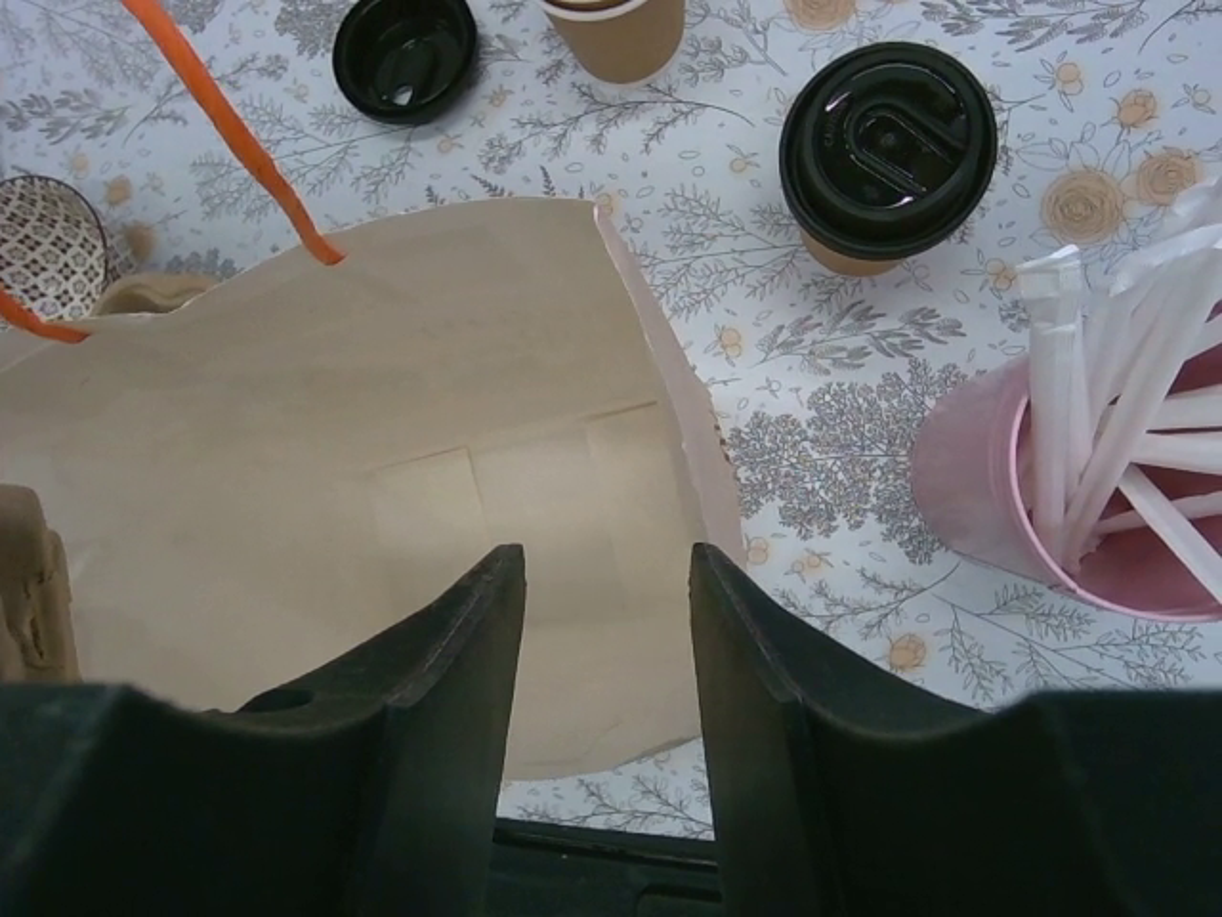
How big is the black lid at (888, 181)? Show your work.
Actual size ≈ 8.9 cm
Opposite edges: (888, 42), (888, 258)
Size in pixels = 258 - 42 = 216 px
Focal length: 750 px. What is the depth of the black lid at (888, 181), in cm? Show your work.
Depth = focal length · actual size / size in pixels = 750 · 8.9 / 216 = 30.9 cm
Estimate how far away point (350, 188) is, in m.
0.465
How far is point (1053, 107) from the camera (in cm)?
38.8
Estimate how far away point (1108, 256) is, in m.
0.382
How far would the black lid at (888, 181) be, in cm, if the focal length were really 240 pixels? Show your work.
Depth = focal length · actual size / size in pixels = 240 · 8.9 / 216 = 9.9 cm
